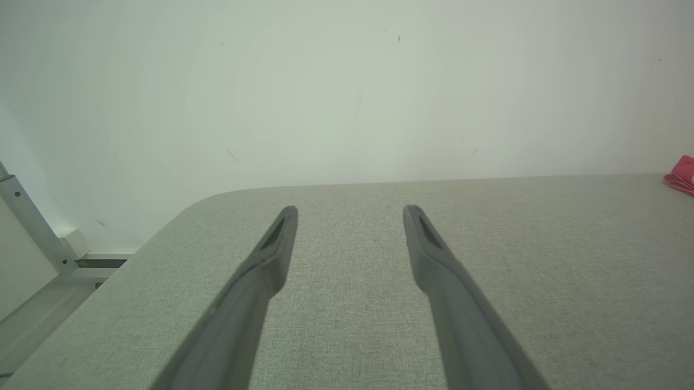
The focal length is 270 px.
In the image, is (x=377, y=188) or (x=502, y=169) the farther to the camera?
(x=502, y=169)

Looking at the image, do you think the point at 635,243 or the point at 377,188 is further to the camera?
the point at 377,188

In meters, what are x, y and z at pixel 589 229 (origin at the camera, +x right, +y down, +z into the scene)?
(0.305, 0.028, 0.323)

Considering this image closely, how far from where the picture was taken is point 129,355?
226 millimetres

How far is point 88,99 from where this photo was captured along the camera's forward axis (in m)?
0.626

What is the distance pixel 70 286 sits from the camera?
0.776 metres

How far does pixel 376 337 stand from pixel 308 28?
1.886ft

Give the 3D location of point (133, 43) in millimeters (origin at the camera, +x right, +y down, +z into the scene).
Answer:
(-476, -368, 560)

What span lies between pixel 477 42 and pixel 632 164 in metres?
0.514

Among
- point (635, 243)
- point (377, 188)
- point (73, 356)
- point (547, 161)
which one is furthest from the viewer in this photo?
point (547, 161)

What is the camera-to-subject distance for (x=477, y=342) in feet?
0.211

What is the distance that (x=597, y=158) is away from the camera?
2.053 feet

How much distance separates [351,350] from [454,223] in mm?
216

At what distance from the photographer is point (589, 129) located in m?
0.595

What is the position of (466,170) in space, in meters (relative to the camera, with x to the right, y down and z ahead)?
(0.295, -0.094, 0.657)

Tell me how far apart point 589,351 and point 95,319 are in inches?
18.34

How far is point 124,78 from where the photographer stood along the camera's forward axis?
0.597 metres

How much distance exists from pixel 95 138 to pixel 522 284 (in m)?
0.977

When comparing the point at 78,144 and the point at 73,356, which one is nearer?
the point at 73,356

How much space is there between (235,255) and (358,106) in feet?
1.391

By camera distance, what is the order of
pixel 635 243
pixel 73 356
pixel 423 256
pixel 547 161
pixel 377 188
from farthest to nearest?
pixel 547 161
pixel 377 188
pixel 635 243
pixel 73 356
pixel 423 256

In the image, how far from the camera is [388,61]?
0.550 metres

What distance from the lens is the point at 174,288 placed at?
29.8 centimetres
